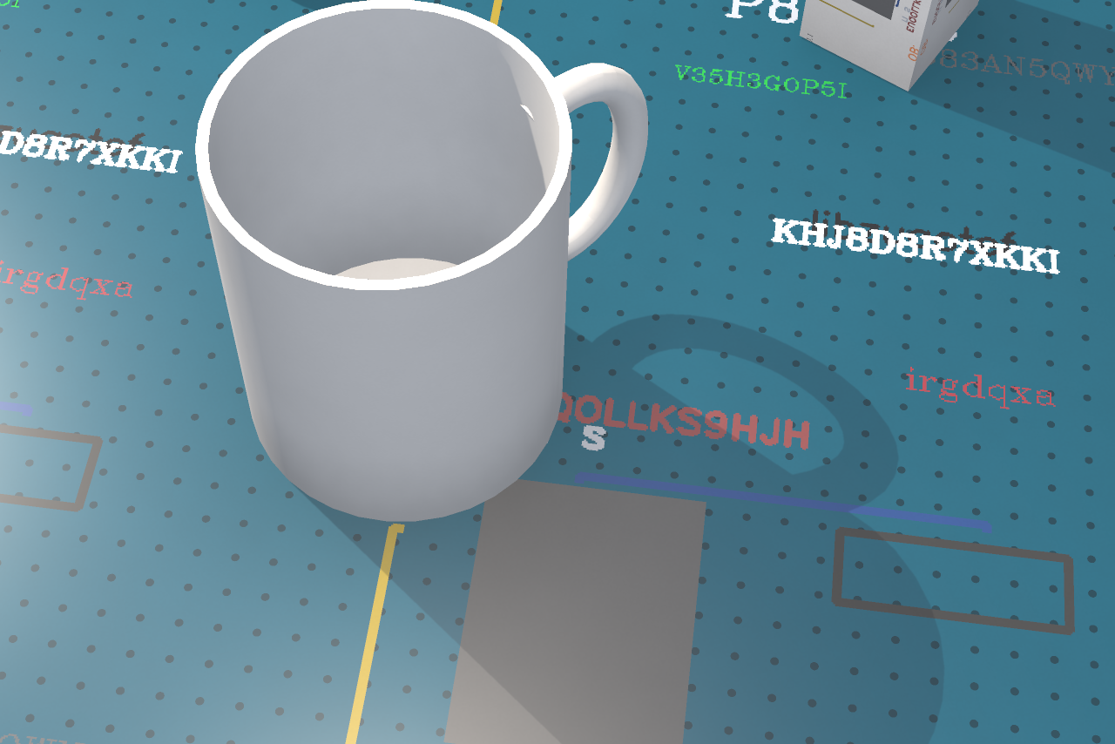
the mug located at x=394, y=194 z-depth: 54.5 cm
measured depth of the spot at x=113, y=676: 50.1 cm
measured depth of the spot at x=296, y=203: 52.9 cm
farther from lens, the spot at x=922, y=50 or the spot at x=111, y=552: The spot at x=922, y=50
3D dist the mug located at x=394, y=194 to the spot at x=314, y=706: 14.7 cm
